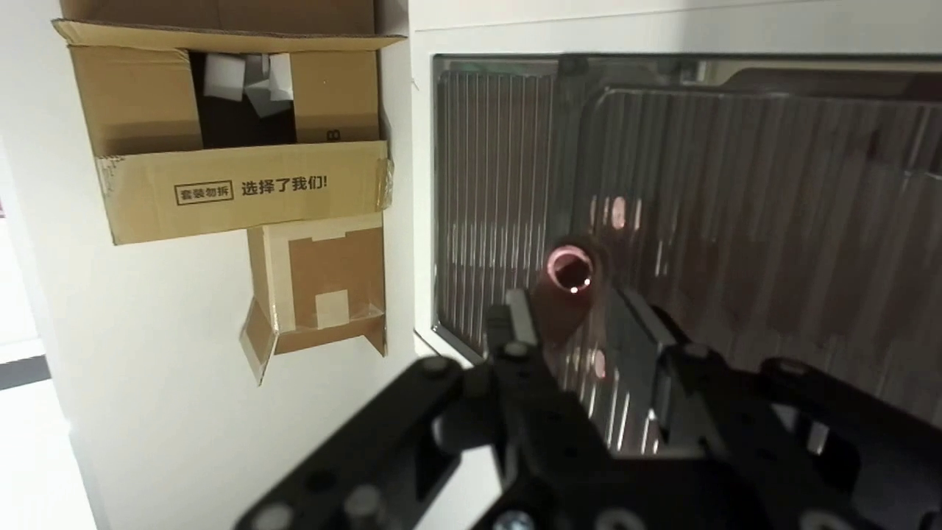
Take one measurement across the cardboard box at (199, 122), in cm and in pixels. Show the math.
Actual size ≈ 57.3 cm
Edges: (87, 122), (378, 122)
Apparent size = 378 - 87 = 291 px
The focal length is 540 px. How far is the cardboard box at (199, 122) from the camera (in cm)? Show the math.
Distance from the camera = focal length × actual size / apparent size = 540 × 57.3 / 291 = 106.3 cm
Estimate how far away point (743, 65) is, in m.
0.19
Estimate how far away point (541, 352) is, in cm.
12.9
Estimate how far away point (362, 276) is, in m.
1.40
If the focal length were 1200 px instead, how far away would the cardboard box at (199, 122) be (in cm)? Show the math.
Distance from the camera = focal length × actual size / apparent size = 1200 × 57.3 / 291 = 236.3 cm
